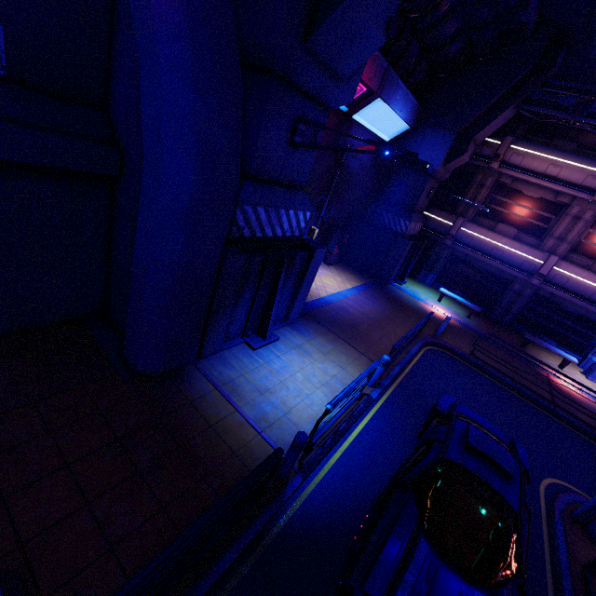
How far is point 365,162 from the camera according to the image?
15875mm

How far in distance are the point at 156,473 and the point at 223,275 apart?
3657 mm

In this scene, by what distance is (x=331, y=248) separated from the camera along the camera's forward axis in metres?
16.3

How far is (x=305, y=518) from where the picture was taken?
512cm

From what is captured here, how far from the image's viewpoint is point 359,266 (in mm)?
17984

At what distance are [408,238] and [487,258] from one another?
4943mm

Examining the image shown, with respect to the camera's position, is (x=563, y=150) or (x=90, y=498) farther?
(x=563, y=150)

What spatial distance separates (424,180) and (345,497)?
15655 mm

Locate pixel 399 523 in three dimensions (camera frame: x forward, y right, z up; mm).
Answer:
(4316, 1464, -3271)

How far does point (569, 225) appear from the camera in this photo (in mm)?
15906

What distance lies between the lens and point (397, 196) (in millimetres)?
17016

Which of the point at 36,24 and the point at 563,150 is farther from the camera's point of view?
the point at 563,150

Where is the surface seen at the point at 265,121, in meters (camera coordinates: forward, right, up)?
(6.09, -0.66, 3.61)

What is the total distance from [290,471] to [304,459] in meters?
0.62

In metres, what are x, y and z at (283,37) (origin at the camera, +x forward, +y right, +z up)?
(5.16, -0.25, 4.50)

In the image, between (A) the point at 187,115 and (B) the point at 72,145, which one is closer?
(A) the point at 187,115

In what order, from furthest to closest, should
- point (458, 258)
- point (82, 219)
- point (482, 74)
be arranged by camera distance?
1. point (458, 258)
2. point (482, 74)
3. point (82, 219)

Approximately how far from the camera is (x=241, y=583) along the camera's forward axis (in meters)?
4.12

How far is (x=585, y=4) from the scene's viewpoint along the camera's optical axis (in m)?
10.5

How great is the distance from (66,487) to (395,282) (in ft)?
57.1

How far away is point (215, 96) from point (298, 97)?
259 cm

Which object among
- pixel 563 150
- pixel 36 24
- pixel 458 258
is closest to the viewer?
pixel 36 24

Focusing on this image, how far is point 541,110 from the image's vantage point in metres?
13.3
